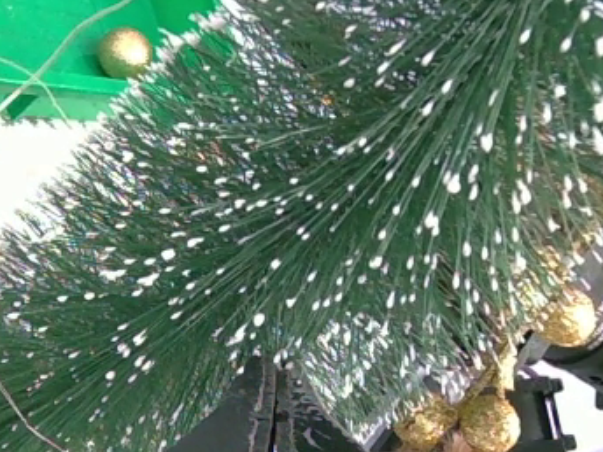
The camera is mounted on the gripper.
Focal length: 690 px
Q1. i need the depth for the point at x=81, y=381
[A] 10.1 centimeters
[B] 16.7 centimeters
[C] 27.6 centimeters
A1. B

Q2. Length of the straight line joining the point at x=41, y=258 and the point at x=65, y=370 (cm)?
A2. 2.9 centimeters

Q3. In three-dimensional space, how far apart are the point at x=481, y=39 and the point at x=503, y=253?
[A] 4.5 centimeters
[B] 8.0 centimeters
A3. A

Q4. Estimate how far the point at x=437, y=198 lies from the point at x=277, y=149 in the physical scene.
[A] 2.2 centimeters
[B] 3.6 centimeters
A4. B

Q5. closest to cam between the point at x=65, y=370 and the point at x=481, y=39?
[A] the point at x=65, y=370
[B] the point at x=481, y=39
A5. B

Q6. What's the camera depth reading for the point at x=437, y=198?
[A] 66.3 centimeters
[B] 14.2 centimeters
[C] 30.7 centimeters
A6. B

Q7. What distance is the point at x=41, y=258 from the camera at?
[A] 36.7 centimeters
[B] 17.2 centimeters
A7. B

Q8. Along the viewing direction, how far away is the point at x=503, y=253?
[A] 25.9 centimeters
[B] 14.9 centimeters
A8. B

